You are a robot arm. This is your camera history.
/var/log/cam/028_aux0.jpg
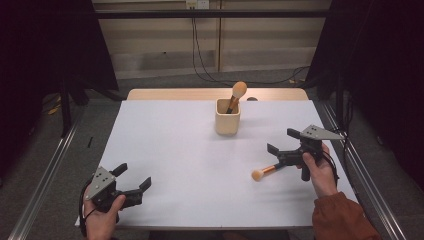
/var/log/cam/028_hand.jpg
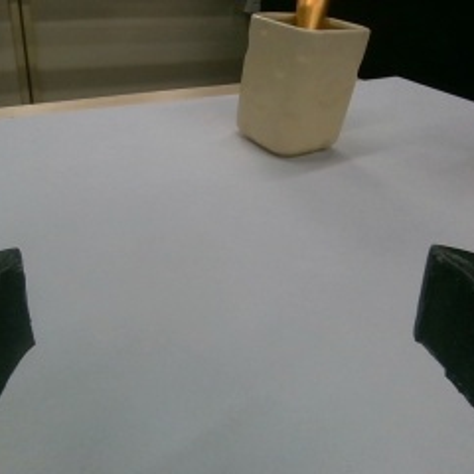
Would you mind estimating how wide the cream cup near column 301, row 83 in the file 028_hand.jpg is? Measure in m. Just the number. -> 0.10
